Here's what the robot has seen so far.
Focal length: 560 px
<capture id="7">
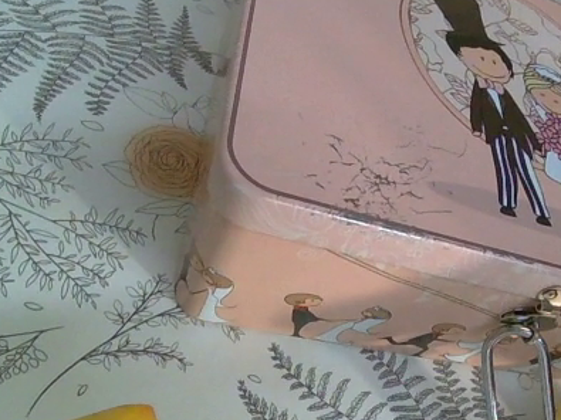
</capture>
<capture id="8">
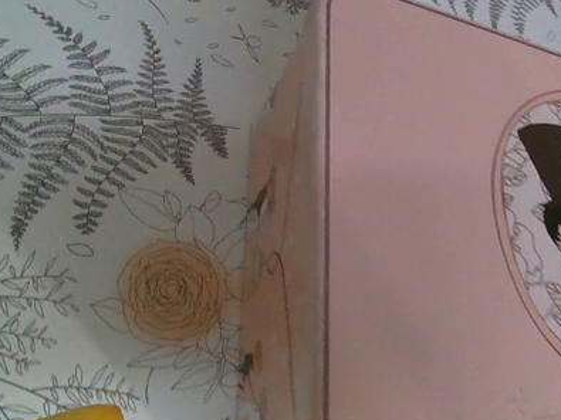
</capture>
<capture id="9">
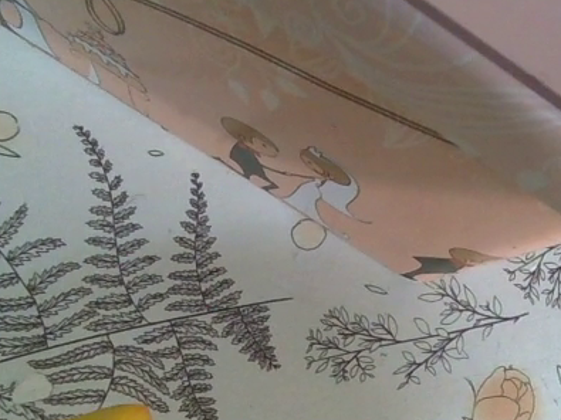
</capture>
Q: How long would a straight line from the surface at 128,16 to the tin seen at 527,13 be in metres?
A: It comes to 0.065 m.
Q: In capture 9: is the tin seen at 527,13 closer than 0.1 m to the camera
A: Yes.
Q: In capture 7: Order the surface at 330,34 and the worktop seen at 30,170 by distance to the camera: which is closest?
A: The surface at 330,34 is nearer the lens.
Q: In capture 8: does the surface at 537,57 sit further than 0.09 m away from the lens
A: Yes.
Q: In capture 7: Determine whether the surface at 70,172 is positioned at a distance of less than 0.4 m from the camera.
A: Yes.
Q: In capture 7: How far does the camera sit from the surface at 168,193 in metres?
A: Close to 0.239 m.
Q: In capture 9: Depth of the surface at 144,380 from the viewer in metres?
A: I'd say 0.123 m.
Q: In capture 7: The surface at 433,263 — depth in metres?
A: Maybe 0.165 m.
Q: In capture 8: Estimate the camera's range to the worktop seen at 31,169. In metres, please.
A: Approximately 0.215 m.
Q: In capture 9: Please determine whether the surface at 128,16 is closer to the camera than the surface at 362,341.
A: Yes.
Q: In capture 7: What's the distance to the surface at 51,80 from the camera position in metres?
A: I'd say 0.253 m.
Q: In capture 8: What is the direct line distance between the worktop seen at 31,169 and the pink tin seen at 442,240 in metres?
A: Estimated: 0.151 m.
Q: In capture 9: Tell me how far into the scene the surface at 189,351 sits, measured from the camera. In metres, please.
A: Roughly 0.126 m from the viewpoint.
